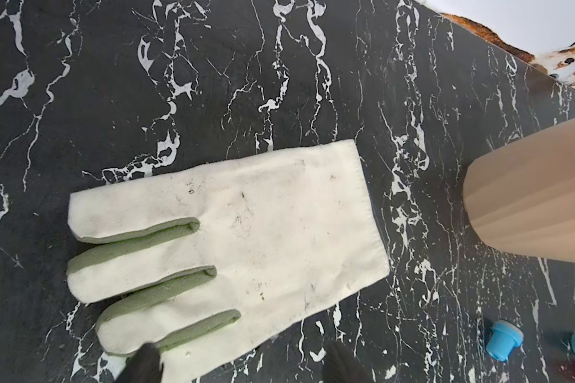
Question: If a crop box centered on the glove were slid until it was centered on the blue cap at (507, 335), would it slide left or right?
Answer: Right

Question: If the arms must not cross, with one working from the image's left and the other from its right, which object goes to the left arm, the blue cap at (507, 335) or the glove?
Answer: The glove

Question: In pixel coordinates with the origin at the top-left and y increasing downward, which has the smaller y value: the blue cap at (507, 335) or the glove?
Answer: The glove

